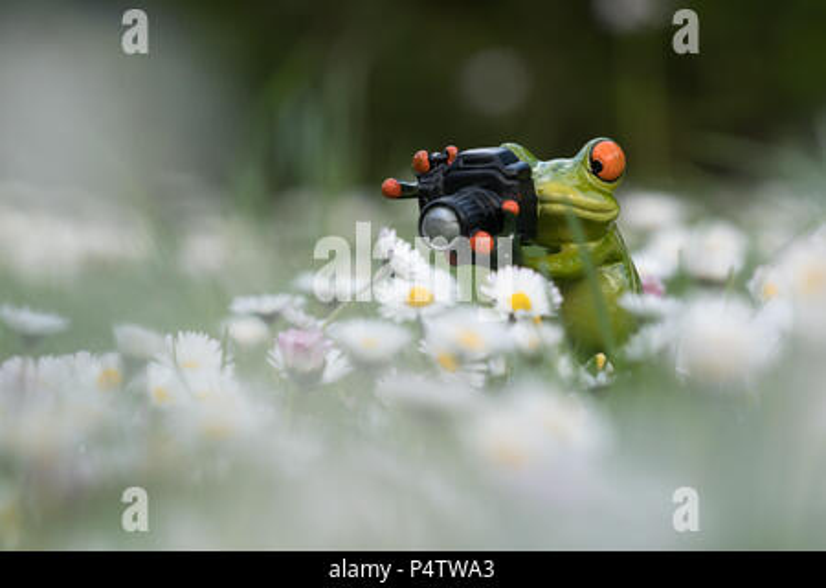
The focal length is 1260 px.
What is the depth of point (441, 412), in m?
0.276
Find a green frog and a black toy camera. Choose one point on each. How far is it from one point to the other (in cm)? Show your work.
Green frog: pixel (582, 243), depth ~ 35.1 cm
Black toy camera: pixel (470, 197), depth ~ 36.1 cm
Offset across the image ~ 3.3 cm
Depth offset = 36.1 - 35.1 = 1.0 cm
Total distance = sqrt(offset across the image**2 + depth offset**2) = sqrt(3.3**2 + 1.0**2) = 3.4 cm
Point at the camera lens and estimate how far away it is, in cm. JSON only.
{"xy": [459, 217], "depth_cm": 35.2}
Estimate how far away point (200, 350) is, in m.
0.348
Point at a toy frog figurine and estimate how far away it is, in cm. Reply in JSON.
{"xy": [536, 225], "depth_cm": 38.2}
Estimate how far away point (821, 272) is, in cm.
30.8
